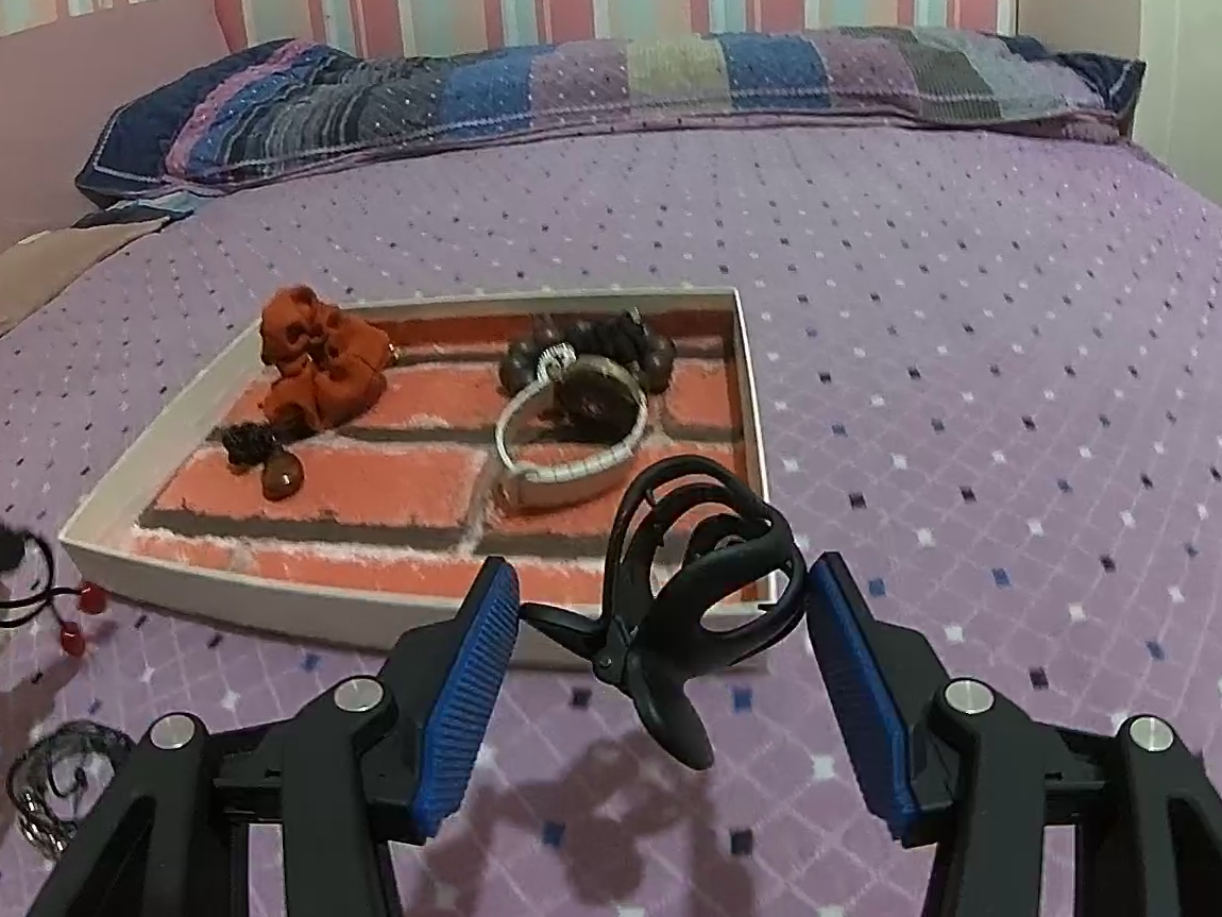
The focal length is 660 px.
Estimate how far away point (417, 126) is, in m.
1.01
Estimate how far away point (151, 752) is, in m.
0.06
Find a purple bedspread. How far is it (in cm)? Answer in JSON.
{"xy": [1089, 438], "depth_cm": 29.4}
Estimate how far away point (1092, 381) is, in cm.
33.4
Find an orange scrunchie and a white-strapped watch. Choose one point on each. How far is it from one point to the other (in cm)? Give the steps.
Orange scrunchie: pixel (334, 357), depth ≈ 36.1 cm
White-strapped watch: pixel (528, 486), depth ≈ 27.2 cm
Difference in the image plane ≈ 15.2 cm
Depth difference = 36.1 − 27.2 = 8.9 cm
Distance = √(difference in the image plane² + depth difference²) = √(15.2² + 8.9²) = 17.6 cm
